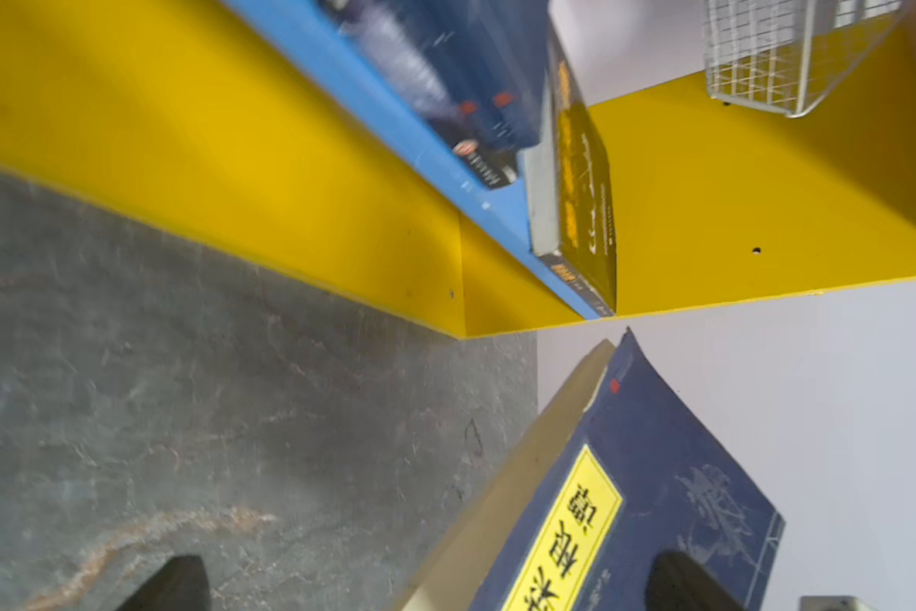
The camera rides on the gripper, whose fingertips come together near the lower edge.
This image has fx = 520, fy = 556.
The yellow label lies roughly 121 mm from the fingertips.
